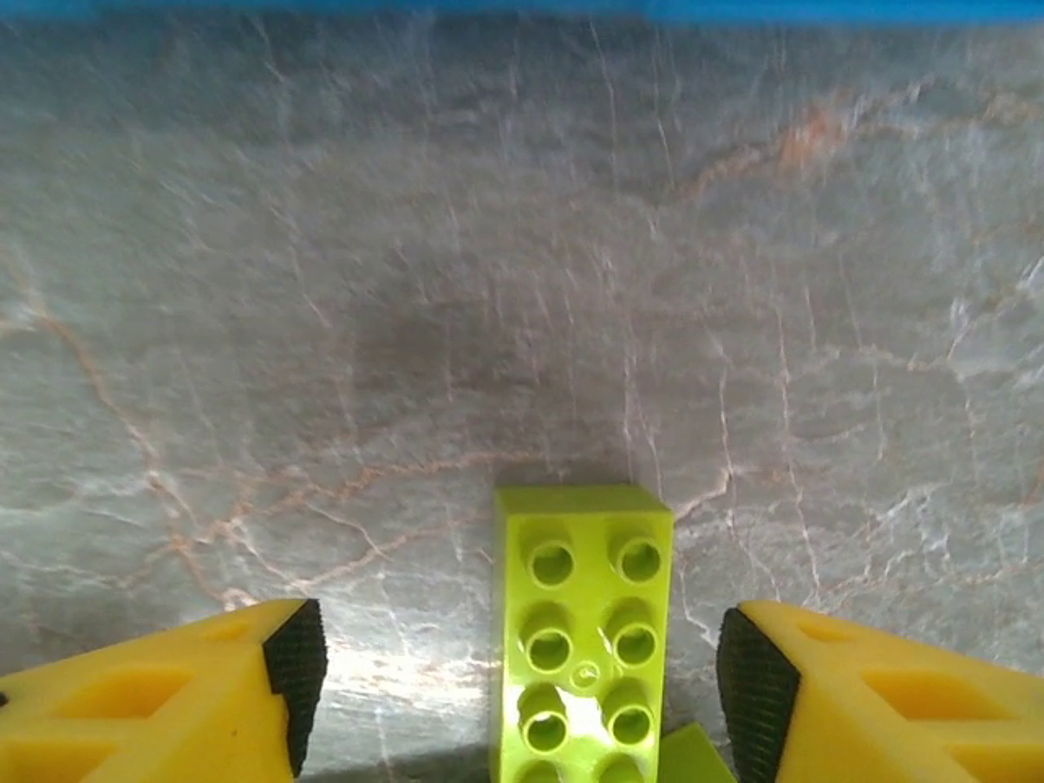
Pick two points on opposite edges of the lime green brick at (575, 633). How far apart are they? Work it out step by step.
Physical size ≈ 3.0 cm
Endpoints: (500, 632), (665, 635)
Size in the image = √((665 - 500)² + (635 - 632)²) = 165 px
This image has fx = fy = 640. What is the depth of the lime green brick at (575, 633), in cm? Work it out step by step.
Distance from the camera = focal length × physical size / size in the image = 640 × 3.0 / 165 = 11.6 cm
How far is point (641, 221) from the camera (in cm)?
13.0
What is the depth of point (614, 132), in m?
0.126
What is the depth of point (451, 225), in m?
0.124
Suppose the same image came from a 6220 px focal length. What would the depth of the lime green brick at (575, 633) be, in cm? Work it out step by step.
Distance from the camera = focal length × physical size / size in the image = 6220 × 3.0 / 165 = 113.1 cm
